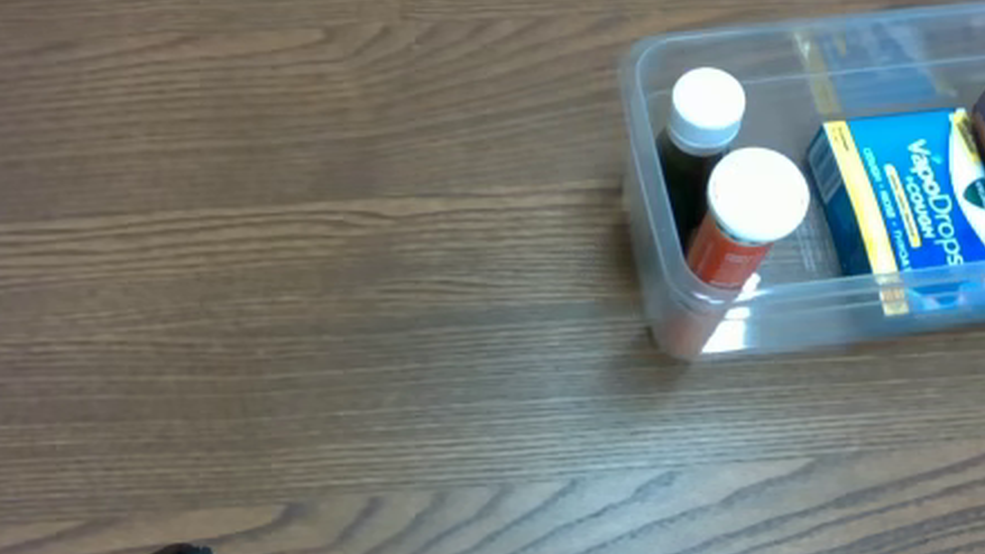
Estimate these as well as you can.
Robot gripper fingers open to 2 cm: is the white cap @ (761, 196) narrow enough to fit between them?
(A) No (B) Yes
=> A
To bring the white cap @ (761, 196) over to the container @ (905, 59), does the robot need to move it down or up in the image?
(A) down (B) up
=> B
